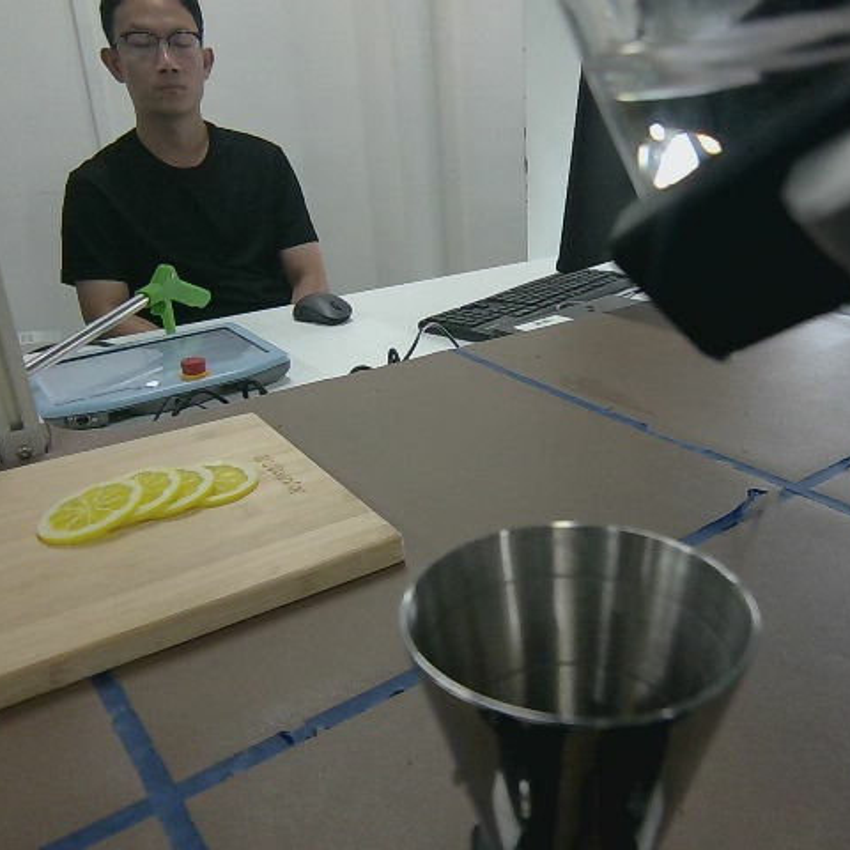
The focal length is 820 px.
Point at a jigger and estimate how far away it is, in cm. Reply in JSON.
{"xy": [579, 654], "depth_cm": 14.1}
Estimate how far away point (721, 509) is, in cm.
50.4
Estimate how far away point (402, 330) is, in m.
1.258
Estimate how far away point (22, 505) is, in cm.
49.4
